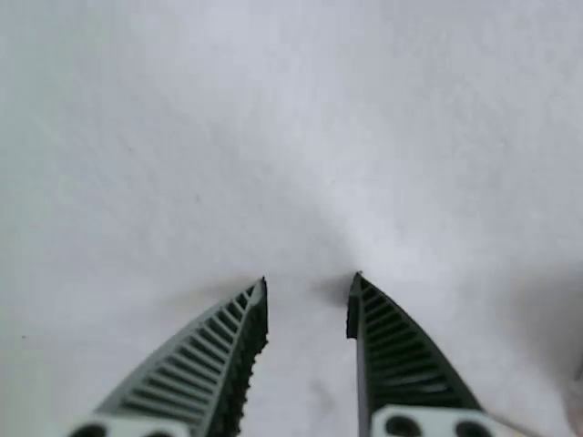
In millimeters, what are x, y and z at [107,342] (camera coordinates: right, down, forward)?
(-59, 40, 132)

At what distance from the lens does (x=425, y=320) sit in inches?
4.97

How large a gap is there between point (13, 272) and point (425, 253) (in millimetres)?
128

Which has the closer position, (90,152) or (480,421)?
(480,421)

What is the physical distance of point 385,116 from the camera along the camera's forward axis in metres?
0.117

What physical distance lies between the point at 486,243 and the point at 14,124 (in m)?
0.143

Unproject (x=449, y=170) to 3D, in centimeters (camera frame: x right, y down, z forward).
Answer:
(4.5, -1.4, 11.9)

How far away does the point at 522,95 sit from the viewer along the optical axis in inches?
4.52

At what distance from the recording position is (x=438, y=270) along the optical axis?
124 millimetres

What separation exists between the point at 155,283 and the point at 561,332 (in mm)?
125

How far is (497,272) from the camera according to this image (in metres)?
0.123

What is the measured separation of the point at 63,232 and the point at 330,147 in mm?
85

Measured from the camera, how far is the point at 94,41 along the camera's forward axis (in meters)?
0.116

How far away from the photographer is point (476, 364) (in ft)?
0.420

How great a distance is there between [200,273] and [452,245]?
0.076 metres

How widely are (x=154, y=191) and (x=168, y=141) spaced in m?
0.015

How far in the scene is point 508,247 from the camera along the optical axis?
0.400 ft

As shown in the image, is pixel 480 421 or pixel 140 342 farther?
pixel 140 342

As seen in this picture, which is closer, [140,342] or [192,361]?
[192,361]

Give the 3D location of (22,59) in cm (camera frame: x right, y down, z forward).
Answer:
(-7.7, -4.6, 11.8)

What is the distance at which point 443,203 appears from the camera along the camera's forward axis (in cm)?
12.0
